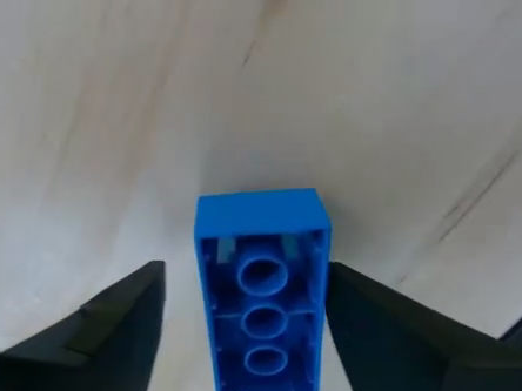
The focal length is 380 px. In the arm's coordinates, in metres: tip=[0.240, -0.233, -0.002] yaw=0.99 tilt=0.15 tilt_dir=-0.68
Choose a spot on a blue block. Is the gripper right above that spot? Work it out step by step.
Blue block: at (262, 292)
Where the gripper would land: (250, 281)
Offset right in the image ≈ 0.002 m
Offset up in the image ≈ 0.008 m, after correcting for the viewing angle (in raw pixels, the point is below the landing spot)
Image right, in the arm's axes = (cos(yaw), sin(yaw)) = (cos(0.99), sin(0.99)) = (0.549, 0.836)
Image up, in the arm's axes = (-sin(yaw), cos(yaw)) = (-0.836, 0.549)
Move = offset right × image right + offset up × image up = 0.002 × (0.549, 0.836) + 0.008 × (-0.836, 0.549) = (-0.006, 0.006) m
Goal = tip + move = (0.240, -0.233) + (-0.006, 0.006) = (0.234, -0.227) m
Length of the move = √((-0.006)² + 0.006²) = 0.008 m
Lined up (within 0.02 m)? 0.008 < 0.02, so yes
